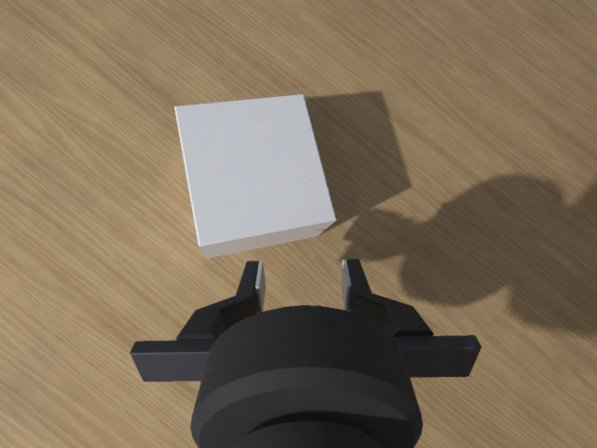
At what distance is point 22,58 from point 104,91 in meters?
0.055

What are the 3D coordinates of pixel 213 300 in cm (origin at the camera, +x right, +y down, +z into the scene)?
(-5.3, 4.7, 20.5)

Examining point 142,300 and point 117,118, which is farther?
point 117,118

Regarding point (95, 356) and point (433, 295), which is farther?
point (433, 295)

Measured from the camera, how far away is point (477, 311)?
23.6 centimetres

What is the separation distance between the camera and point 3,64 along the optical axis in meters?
0.215

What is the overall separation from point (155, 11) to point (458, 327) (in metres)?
0.317

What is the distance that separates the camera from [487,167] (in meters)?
0.268

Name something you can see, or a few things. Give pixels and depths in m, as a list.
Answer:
- box (253, 174): 0.180 m

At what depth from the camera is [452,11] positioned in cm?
30.2

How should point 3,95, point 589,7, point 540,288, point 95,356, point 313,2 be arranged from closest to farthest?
1. point 95,356
2. point 3,95
3. point 540,288
4. point 313,2
5. point 589,7

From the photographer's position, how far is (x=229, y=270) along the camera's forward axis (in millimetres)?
211

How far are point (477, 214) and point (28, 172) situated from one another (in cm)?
30.9

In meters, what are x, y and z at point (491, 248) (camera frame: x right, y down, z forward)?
(0.146, 0.019, 0.250)

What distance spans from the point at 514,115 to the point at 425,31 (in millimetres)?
106

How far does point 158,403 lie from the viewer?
0.186 meters

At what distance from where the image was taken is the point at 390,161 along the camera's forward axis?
25.2 centimetres

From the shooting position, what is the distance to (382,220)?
239mm
